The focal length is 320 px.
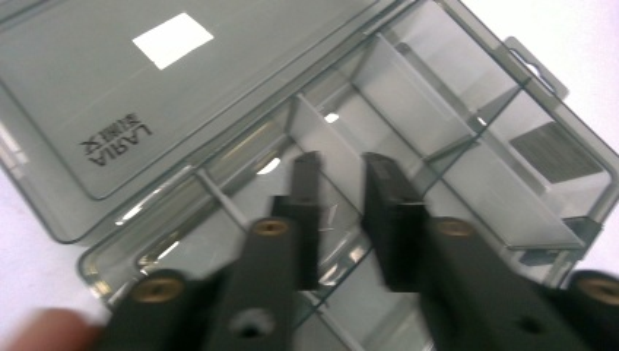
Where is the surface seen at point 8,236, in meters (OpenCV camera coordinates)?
(-0.129, 0.026, 0.134)

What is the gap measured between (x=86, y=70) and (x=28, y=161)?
0.050 meters

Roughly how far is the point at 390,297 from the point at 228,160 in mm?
105

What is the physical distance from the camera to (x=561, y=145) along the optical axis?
0.162 meters

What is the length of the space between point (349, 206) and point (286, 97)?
67mm

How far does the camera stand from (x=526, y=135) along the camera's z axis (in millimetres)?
174

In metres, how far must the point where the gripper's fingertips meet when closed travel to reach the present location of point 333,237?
0.054

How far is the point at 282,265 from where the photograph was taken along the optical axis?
61 millimetres

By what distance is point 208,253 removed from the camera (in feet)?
0.481

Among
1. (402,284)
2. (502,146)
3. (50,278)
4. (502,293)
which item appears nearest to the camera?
(502,293)

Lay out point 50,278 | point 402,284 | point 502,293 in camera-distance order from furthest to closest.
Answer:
point 50,278
point 402,284
point 502,293

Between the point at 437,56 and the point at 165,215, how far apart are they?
18.1 cm

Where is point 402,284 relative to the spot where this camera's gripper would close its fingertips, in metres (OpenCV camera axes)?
(0.013, 0.025, -0.033)

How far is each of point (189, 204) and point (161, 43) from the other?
3.43 inches

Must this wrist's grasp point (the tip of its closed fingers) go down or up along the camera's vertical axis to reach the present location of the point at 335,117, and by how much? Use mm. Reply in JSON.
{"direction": "up", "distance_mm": 34}

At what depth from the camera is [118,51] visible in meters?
0.161

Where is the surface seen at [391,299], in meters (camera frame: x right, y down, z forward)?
(0.041, 0.061, 0.156)

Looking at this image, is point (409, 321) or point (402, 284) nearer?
point (402, 284)

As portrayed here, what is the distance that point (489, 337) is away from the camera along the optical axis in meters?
0.046

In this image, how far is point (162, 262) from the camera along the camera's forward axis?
0.467 feet

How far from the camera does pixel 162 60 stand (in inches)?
6.45

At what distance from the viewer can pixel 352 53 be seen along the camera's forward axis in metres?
0.137

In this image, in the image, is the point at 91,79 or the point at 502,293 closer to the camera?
the point at 502,293

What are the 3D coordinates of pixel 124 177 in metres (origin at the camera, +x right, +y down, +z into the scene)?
(-0.077, 0.001, 0.131)

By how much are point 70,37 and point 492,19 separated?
0.254 metres

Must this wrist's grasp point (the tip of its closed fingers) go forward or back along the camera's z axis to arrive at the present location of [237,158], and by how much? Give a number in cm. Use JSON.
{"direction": "forward", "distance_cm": 4.7}

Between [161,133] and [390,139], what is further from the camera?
[390,139]
